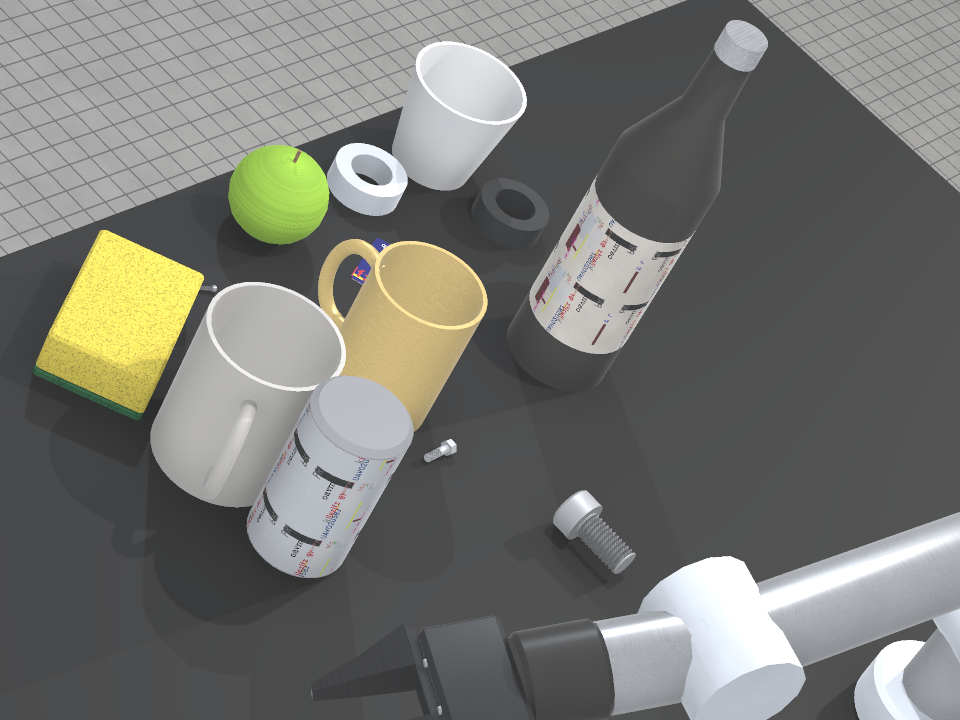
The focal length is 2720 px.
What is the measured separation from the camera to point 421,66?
6.491ft

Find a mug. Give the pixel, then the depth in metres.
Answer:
(397, 334), 1.731 metres

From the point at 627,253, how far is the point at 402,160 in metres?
0.25

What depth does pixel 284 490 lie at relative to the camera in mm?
1639

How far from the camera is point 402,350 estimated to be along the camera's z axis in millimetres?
1738

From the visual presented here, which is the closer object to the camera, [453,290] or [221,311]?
[221,311]

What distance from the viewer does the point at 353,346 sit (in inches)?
69.26

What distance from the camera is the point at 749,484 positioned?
1.91m

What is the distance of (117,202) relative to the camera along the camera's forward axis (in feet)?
9.58

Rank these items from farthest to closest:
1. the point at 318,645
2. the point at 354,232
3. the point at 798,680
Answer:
1. the point at 354,232
2. the point at 318,645
3. the point at 798,680

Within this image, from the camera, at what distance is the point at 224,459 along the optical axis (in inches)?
63.64

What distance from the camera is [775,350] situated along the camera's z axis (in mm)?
2027

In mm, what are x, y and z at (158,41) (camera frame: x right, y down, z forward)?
(-371, -368, 3139)

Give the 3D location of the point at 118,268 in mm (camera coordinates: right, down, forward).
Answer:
(-232, -59, 1746)

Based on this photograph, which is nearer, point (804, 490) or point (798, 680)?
point (798, 680)

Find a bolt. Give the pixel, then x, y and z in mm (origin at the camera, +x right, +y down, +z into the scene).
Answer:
(442,450), at (-25, 60, 1797)

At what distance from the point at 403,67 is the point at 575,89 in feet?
3.80

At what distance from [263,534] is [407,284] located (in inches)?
8.79

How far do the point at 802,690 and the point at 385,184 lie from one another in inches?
18.88
